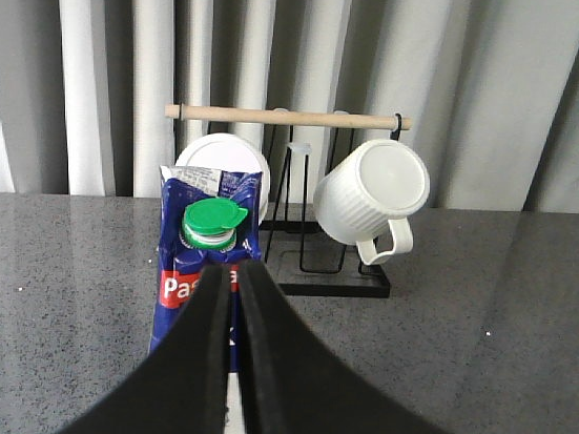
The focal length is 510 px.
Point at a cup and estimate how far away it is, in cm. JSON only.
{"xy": [367, 198], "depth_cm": 44.6}
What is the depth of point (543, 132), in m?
0.70
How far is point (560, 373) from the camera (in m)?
0.46
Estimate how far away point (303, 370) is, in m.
0.07
